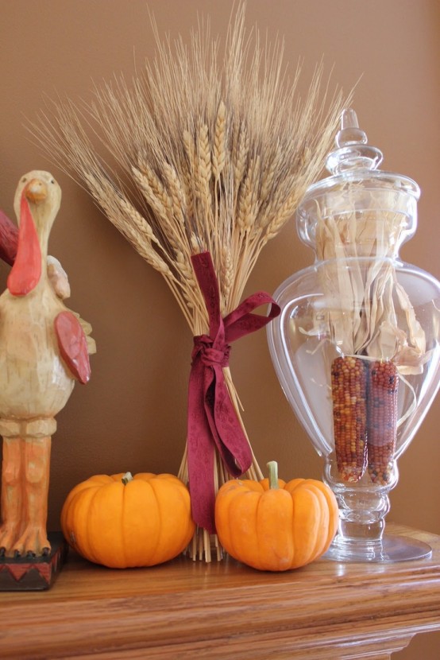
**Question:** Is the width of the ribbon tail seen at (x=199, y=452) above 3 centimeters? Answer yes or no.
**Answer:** no

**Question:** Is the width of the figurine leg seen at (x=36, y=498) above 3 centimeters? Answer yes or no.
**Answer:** no

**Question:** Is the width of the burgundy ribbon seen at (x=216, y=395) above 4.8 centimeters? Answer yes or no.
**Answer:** no

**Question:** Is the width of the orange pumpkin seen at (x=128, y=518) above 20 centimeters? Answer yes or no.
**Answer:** no

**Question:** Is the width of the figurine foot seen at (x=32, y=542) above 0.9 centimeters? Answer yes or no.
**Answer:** yes

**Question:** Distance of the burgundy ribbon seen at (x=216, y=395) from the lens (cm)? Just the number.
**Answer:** 66.0

